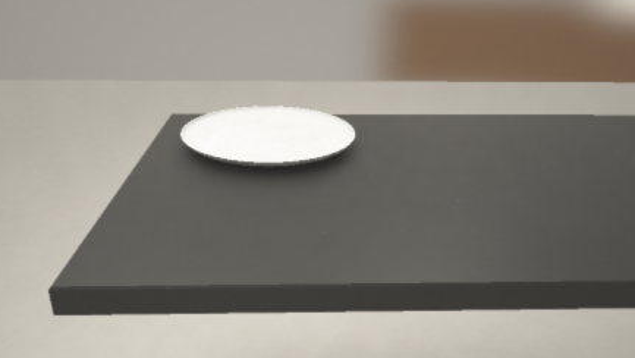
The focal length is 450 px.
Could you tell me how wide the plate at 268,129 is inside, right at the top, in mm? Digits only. 262
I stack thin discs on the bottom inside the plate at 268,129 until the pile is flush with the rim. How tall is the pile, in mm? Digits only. 18
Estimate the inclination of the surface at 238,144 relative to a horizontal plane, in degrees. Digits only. 0
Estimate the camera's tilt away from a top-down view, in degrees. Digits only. 65
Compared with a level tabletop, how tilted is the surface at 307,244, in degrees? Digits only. 0
